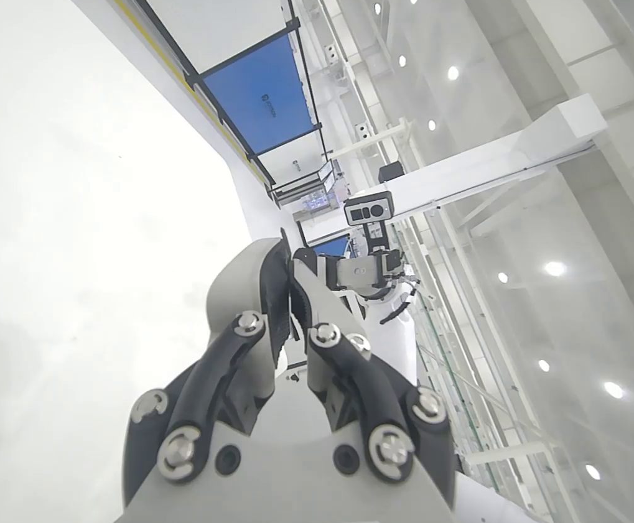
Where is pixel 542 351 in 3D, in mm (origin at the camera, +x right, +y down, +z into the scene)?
(2928, 1168, 4002)

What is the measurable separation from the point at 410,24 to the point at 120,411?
18.366ft

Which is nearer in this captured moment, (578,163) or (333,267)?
(333,267)

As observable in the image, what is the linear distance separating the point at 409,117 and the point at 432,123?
0.46 m

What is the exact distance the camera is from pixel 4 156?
0.639 ft

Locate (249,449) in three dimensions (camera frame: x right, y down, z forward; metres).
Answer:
(-0.016, 0.043, 0.062)

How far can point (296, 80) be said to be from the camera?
8.153 ft

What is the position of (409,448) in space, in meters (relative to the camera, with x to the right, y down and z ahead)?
(0.020, 0.040, 0.063)

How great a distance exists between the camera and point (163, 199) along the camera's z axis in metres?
0.40

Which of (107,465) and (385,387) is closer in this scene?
(385,387)

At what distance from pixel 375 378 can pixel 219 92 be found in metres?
2.81

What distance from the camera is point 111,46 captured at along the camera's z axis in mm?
386

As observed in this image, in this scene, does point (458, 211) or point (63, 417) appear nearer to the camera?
point (63, 417)

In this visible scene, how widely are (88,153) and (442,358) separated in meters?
5.65

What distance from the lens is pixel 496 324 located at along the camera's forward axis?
15.382 ft

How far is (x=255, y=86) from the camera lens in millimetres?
2385

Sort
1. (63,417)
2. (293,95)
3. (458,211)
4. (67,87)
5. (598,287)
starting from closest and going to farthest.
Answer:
(63,417) → (67,87) → (293,95) → (598,287) → (458,211)

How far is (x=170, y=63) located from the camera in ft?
6.44

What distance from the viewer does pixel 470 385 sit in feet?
16.20

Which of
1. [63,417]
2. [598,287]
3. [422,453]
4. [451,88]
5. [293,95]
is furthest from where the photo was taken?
[451,88]

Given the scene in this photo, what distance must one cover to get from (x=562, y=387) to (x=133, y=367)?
504.2 cm

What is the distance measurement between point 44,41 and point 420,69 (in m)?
5.17

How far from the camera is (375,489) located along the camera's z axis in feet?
0.19
